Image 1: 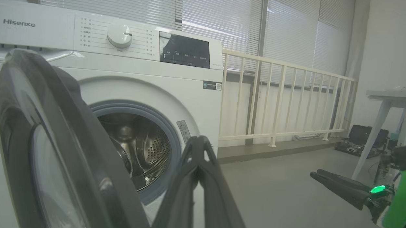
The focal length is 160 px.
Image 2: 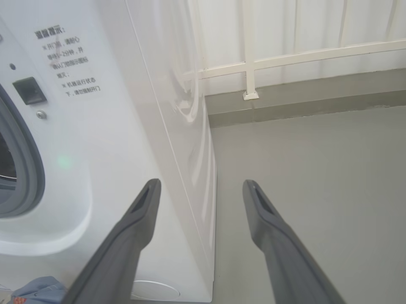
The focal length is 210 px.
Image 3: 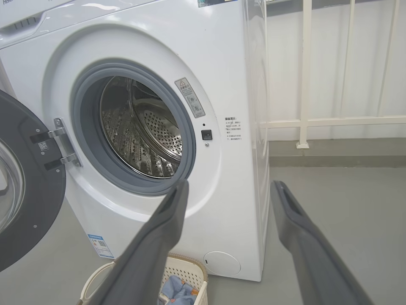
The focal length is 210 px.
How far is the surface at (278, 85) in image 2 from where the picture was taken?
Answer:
3.5 feet
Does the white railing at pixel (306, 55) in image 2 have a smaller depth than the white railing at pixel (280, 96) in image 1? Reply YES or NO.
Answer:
YES
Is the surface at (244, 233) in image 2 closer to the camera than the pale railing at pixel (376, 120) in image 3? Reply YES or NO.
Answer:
YES
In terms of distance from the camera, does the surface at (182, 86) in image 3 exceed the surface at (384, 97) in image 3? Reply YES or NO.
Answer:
NO
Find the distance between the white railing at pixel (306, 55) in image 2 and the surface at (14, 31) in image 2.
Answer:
3.2 feet
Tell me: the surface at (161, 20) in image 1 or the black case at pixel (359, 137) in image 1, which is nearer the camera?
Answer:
the surface at (161, 20) in image 1
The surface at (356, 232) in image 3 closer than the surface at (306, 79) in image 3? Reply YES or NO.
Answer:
YES
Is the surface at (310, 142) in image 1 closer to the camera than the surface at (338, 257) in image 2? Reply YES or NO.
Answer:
NO
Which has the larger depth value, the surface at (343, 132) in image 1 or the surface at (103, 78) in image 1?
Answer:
the surface at (343, 132) in image 1
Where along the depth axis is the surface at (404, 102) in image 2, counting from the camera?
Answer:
2.8 feet
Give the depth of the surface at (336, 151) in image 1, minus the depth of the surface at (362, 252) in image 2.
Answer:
4.4 feet
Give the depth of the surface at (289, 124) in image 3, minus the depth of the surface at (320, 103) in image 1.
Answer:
-2.0 feet
